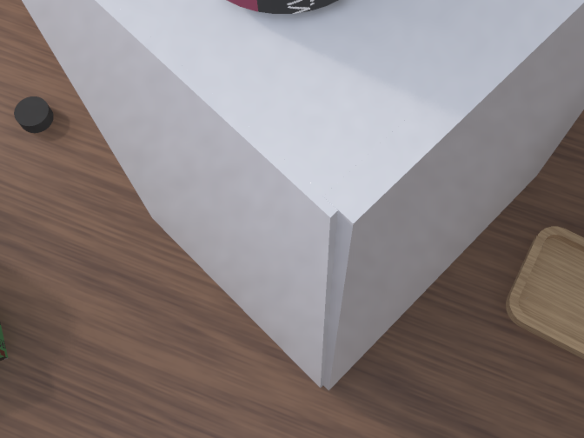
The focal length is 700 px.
**Question:** the camera and the cap @ (33,115) less than 360 mm apart?
**Answer:** no

**Question:** For this image, determine the depth of the surface at (556,246).
**Answer:** 639 mm

**Question:** Depth reading at the surface at (482,60)?
**Answer:** 242 mm

**Question:** So how far away from us is the surface at (524,172) in this picture?
**Answer:** 547 mm

